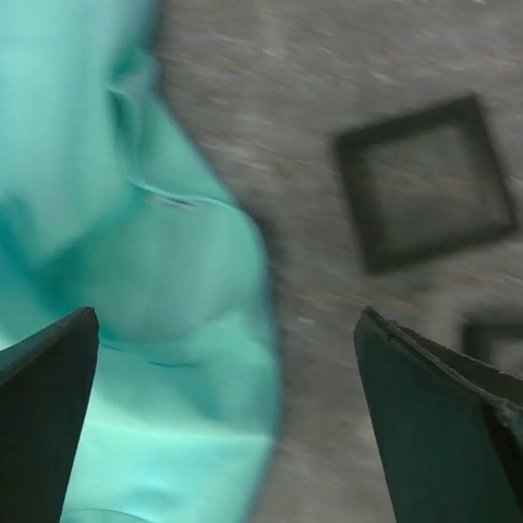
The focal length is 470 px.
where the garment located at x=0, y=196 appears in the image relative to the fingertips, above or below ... Above.
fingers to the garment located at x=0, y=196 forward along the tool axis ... 123mm.
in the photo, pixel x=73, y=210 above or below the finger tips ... Above.
